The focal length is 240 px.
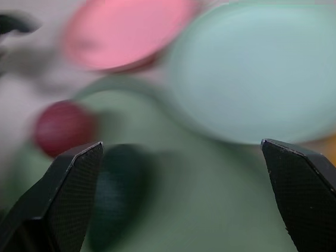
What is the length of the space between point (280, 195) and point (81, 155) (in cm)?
7.3

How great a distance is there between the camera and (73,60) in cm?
32.6

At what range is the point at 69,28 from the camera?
35.3cm

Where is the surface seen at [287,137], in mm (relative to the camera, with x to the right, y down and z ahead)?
(95, 9, 189)

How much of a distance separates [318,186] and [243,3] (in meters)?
0.27

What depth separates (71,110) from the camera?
219 mm

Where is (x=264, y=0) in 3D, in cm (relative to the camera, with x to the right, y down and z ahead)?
(10.9, -14.2, 26.9)

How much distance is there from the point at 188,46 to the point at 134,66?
0.216 ft

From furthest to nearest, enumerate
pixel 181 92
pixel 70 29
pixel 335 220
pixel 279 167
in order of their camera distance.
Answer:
pixel 70 29 → pixel 181 92 → pixel 279 167 → pixel 335 220

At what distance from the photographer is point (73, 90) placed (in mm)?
304

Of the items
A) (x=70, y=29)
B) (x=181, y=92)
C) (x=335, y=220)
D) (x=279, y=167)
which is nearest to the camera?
(x=335, y=220)

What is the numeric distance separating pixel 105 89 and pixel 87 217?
225 mm

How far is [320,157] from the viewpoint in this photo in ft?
0.24

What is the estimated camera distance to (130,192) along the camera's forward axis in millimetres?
170

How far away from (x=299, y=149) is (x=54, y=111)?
0.20 meters

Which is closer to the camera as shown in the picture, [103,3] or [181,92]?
[181,92]

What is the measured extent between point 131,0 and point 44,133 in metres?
0.26

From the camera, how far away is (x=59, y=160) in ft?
0.23

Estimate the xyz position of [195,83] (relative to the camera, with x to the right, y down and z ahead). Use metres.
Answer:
(0.029, -0.045, 0.250)

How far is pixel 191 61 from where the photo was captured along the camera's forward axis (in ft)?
0.87

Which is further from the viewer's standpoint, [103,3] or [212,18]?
[103,3]

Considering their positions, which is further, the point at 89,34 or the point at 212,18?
the point at 89,34

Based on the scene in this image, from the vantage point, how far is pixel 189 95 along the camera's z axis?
0.792 ft
